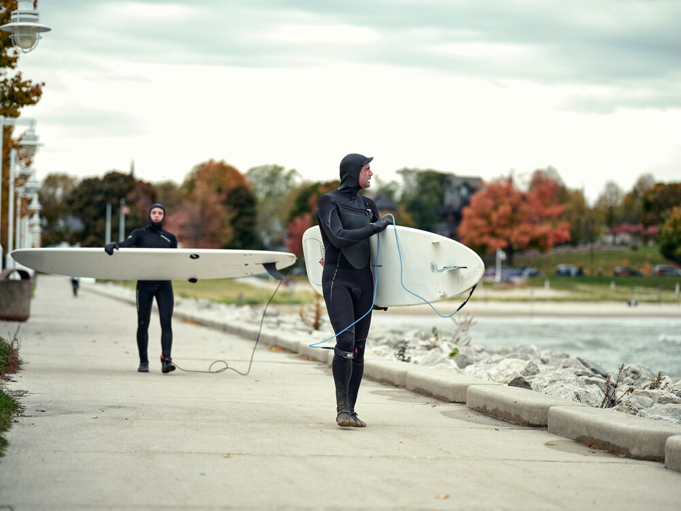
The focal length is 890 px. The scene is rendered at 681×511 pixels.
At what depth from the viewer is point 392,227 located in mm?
7664

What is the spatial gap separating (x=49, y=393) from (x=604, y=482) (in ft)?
17.9

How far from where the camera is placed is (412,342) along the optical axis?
17.3 m

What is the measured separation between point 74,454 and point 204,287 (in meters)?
56.6

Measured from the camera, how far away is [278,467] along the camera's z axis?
5.47 metres

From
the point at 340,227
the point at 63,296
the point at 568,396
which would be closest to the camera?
the point at 340,227

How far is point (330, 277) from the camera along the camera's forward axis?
7086mm

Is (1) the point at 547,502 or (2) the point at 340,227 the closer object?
(1) the point at 547,502

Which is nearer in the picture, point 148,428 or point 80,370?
point 148,428

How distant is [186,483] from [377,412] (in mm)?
3369

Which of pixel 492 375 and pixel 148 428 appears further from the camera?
pixel 492 375

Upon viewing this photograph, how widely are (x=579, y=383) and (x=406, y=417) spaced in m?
3.46

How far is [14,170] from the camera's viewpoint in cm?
3009

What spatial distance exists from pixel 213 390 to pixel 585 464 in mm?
4625

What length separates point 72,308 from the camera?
27469 millimetres

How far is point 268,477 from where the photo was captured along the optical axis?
17.1ft

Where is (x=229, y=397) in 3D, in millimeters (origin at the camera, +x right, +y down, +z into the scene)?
(-1103, 1415, 8891)

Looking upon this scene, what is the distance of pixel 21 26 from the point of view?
12469 mm

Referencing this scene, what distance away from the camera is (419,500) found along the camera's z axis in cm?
479

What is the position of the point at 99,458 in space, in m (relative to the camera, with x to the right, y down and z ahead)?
(-1.51, 1.27, 5.61)

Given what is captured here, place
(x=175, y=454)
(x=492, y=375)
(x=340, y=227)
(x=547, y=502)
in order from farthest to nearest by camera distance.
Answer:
(x=492, y=375) > (x=340, y=227) > (x=175, y=454) > (x=547, y=502)

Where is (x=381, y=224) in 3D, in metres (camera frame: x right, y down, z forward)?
(0.32, -0.24, 7.03)

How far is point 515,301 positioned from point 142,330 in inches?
1777
